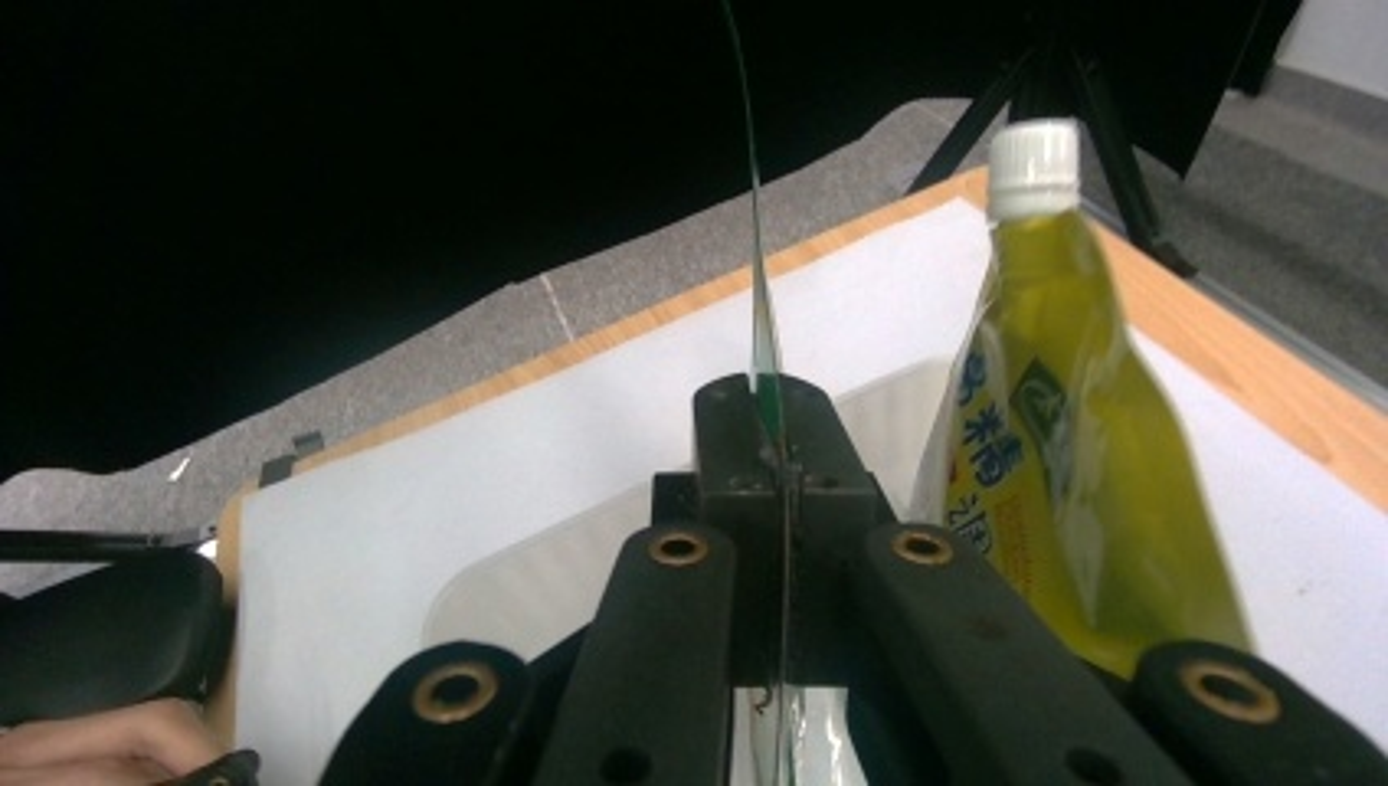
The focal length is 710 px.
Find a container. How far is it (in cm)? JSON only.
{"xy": [522, 597], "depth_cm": 27.6}
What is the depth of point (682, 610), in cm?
6.3
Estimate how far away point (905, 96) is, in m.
1.416
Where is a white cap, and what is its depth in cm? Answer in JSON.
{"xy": [1036, 168], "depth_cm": 16.0}
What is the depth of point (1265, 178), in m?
1.348
